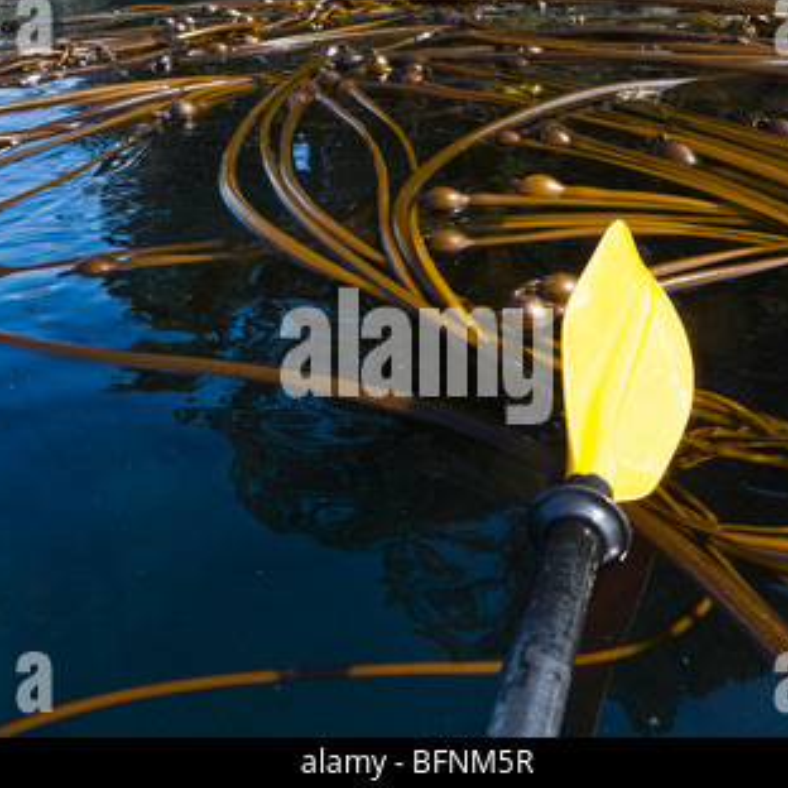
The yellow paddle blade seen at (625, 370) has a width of 17.0 cm.
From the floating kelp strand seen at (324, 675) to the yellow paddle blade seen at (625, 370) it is 55.1 cm.
